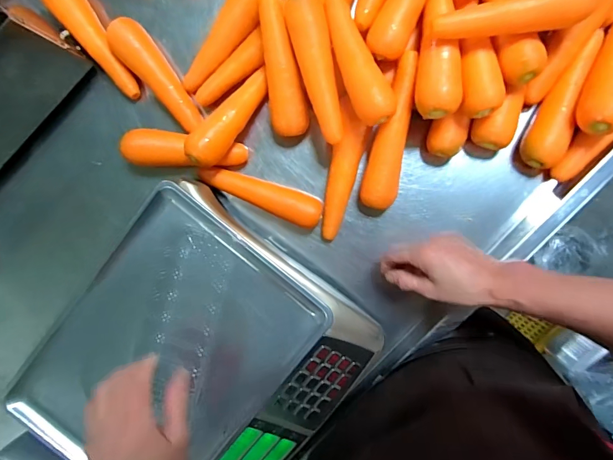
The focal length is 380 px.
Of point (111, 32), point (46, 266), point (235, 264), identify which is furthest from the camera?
point (46, 266)

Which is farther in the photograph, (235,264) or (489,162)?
(489,162)

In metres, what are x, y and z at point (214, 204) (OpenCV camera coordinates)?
(-0.114, -0.032, 0.471)

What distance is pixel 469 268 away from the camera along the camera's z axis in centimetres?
39.5

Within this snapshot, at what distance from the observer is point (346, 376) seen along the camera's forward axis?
1.593 feet

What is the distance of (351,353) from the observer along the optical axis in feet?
1.565

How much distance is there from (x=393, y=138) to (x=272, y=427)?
38.8cm

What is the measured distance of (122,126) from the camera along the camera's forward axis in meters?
0.527

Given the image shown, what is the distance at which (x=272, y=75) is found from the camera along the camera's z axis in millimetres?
460

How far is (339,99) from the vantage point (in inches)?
17.41

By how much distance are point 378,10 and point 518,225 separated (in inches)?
12.72

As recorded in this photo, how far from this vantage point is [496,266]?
39.0 cm

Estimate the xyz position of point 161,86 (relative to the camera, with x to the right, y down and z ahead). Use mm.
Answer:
(-187, -185, 487)

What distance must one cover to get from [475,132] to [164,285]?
1.347ft

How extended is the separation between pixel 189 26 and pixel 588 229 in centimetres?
130.6

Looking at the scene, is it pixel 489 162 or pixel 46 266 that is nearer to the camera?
pixel 489 162

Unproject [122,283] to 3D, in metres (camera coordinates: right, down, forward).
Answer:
(-0.205, 0.060, 0.422)

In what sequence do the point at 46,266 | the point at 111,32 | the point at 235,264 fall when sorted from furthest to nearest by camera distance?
the point at 46,266, the point at 111,32, the point at 235,264

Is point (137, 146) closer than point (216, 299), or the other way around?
point (216, 299)

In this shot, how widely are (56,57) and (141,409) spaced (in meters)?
0.432

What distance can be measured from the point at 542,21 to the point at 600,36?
0.137 metres

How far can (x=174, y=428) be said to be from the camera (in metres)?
0.337

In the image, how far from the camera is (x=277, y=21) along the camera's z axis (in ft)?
1.434
